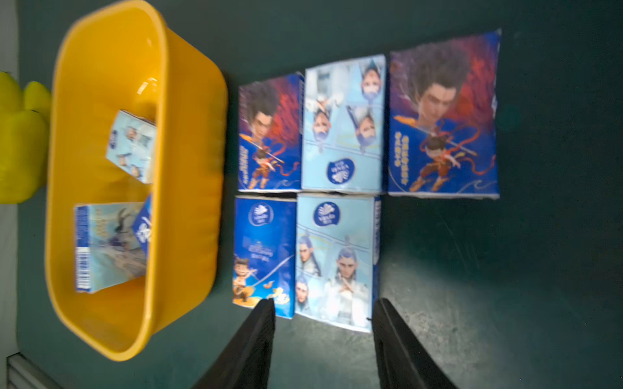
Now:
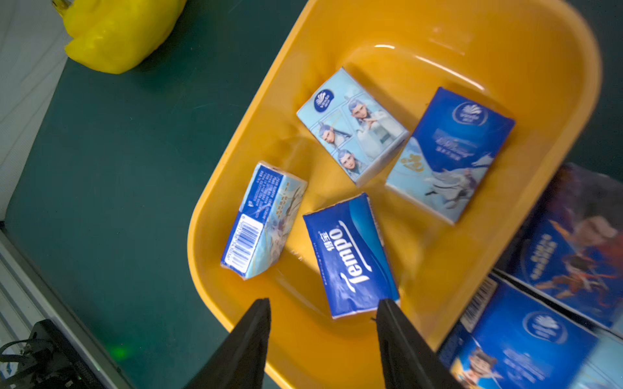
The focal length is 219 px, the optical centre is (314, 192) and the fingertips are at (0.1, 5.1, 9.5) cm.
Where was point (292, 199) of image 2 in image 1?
[120, 219]
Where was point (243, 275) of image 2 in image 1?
[89, 291]
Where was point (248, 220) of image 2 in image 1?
[82, 249]
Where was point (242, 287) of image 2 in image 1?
[103, 301]
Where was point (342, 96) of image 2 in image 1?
[120, 129]
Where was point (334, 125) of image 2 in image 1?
[121, 152]
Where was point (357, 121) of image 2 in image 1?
[130, 141]
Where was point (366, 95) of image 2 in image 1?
[134, 119]
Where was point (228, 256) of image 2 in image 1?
[78, 282]
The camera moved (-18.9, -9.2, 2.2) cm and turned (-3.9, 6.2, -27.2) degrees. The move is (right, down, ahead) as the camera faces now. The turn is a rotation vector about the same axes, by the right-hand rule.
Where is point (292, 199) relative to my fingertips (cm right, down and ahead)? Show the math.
In image 1: (120, 219)
Lens distortion: small
Corrected for the turn = (120, 219) rotated by (3.9, -6.2, 27.2) degrees = (86, 98)
Shift in x = 86 - 292 = -206 px
Pixels from centre = 86 - 314 = -228 px
Depth = (focal length × move right - pixels from centre × move ahead) / shift = (219 × (-18.9) - (-228) × 2.2) / (-206) = (-4139.1 - (-501.6)) / (-206) = -3637.5 / (-206) = 17.7 cm
Right of the camera = (x - centre x) × depth / focal length = (292 - 314) × 17.7 / 219 = -1.8 cm
Down from the camera = (y - centre y) × depth / focal length = (199 - 192) × 17.7 / 219 = 0.6 cm
Offset = (right, down, depth) - fingertips = (-1.8, 0.6, 17.7) - (0.1, 5.1, 9.5) = (-1.9, -4.5, 8.2) cm
Would closing now pinch that exact spot? no
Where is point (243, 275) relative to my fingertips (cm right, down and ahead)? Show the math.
In image 1: (89, 291)
Lens distortion: small
Corrected for the turn = (89, 291) rotated by (3.9, -6.2, 27.2) degrees = (17, 154)
Shift in x = 17 - 243 = -226 px
Pixels from centre = 17 - 314 = -297 px
Depth = (focal length × move right - pixels from centre × move ahead) / shift = (219 × (-18.9) - (-297) × 2.2) / (-226) = (-4139.1 - (-653.4)) / (-226) = -3485.7 / (-226) = 15.4 cm
Right of the camera ≈ -5.0 cm
Down from the camera ≈ 5.5 cm
Offset = (right, down, depth) - fingertips = (-5.0, 5.5, 15.4) - (0.1, 5.1, 9.5) = (-5.1, 0.4, 5.9) cm
Would closing now pinch that exact spot? no
